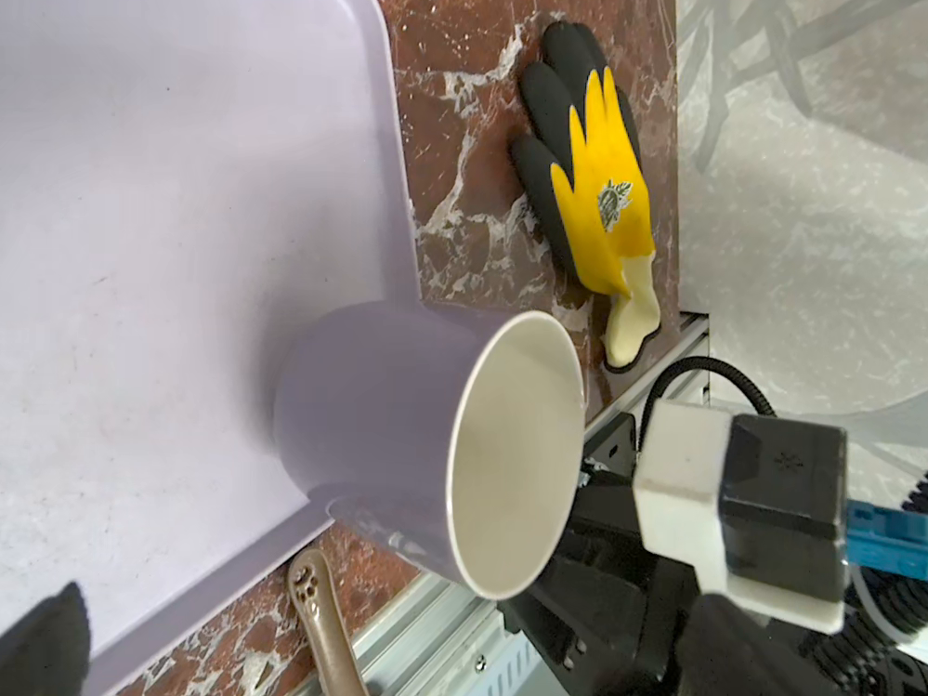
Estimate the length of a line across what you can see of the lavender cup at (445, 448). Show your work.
Physical size ≈ 11.7 cm
Edges: (275, 434), (580, 460)
Apparent size = √((580 - 275)² + (460 - 434)²) = 306 px
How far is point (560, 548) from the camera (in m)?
0.233
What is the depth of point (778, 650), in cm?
7.8
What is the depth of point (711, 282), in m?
0.671
